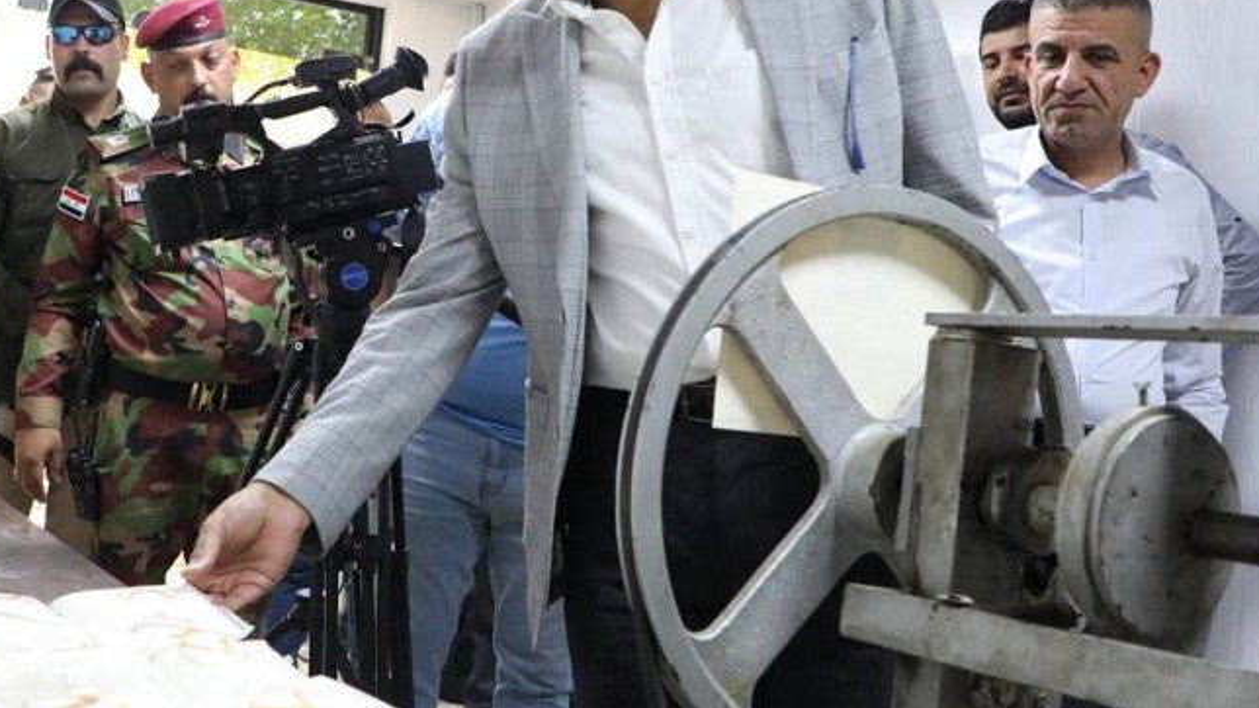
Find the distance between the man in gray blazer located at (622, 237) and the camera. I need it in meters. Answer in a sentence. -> Looking through the camera, the man in gray blazer located at (622, 237) is about 1.92 meters away.
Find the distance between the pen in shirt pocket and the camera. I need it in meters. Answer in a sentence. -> Looking through the camera, the pen in shirt pocket is about 1.88 meters away.
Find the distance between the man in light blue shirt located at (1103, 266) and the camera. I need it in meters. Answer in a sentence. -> Looking through the camera, the man in light blue shirt located at (1103, 266) is about 3.13 meters away.
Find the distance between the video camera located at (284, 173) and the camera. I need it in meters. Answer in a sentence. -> Looking through the camera, the video camera located at (284, 173) is about 2.49 meters away.
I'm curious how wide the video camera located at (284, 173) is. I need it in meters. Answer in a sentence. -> The width of the video camera located at (284, 173) is 0.20 meters.
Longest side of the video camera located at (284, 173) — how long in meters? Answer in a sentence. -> The length of the video camera located at (284, 173) is about 0.38 meters.
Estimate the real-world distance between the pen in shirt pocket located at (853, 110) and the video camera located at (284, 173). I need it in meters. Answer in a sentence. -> The direct distance between the pen in shirt pocket located at (853, 110) and the video camera located at (284, 173) works out to 0.89 meters.
